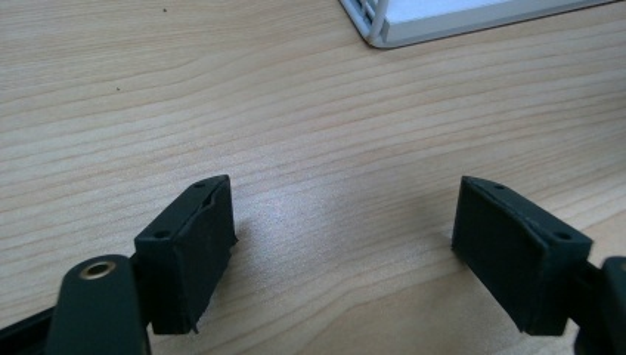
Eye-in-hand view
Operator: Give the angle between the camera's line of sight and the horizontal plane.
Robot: ~61 deg
